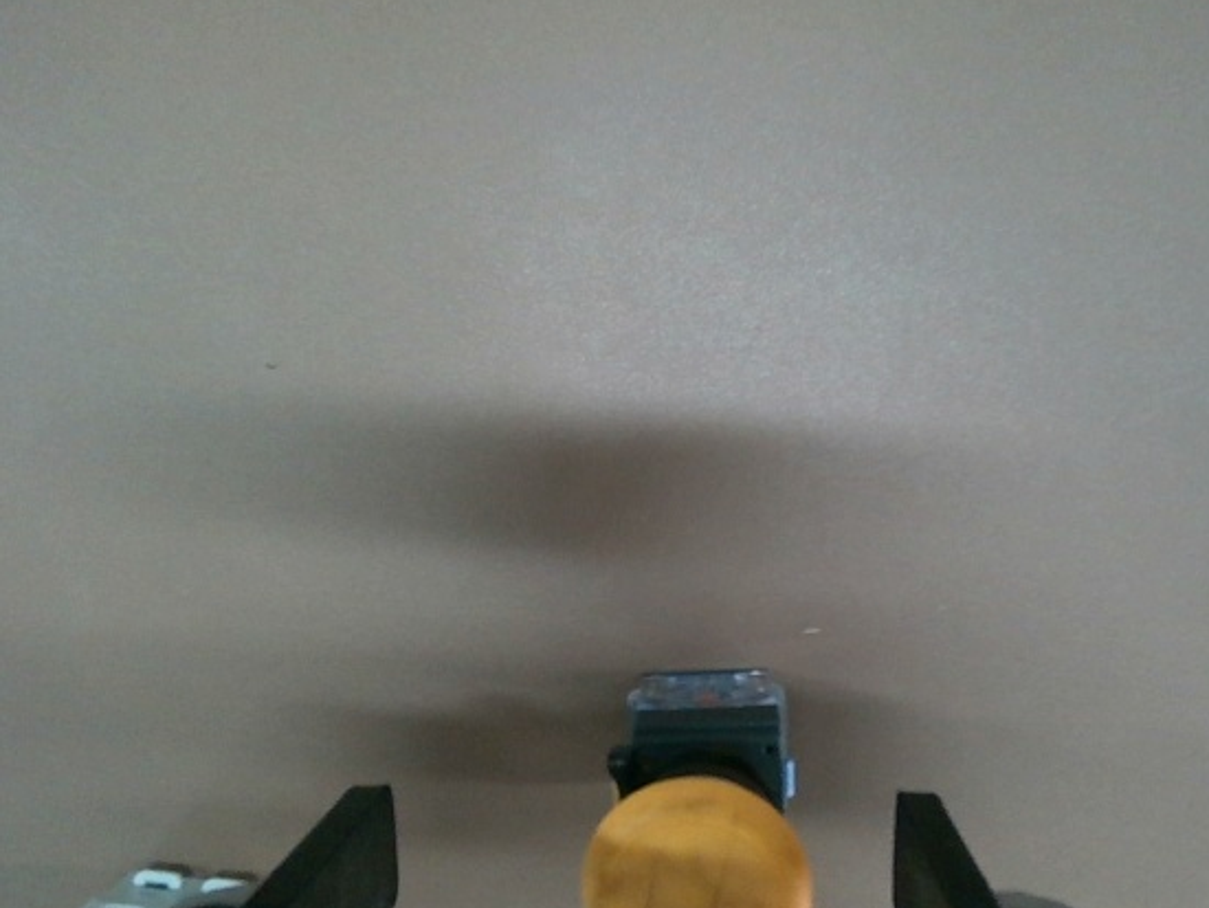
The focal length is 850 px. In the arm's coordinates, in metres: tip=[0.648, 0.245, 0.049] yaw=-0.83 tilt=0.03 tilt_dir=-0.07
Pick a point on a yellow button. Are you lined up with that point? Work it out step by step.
Yellow button: at (693, 887)
Spot straight below the gripper: (653, 814)
Gap right in the picture ≈ 0.008 m
Gap up in the picture ≈ 0.000 m
Picture right, in the arm's axes = (cos(yaw), sin(yaw)) = (cos(-0.83), sin(-0.83)) = (0.675, -0.738)
Picture up, in the arm's axes = (-sin(yaw), cos(yaw)) = (0.738, 0.675)
Move = gap right · picture right + gap up · picture up = 0.008 · (0.675, -0.738) + 0.000 · (0.738, 0.675) = (0.005, -0.006) m
New position = tip + move = (0.648, 0.245) + (0.005, -0.006) = (0.653, 0.239) m
Length of the move = √(0.005² + (-0.006)²) = 0.008 m
Lined up (within 0.02 m)? 0.008 < 0.02, so yes
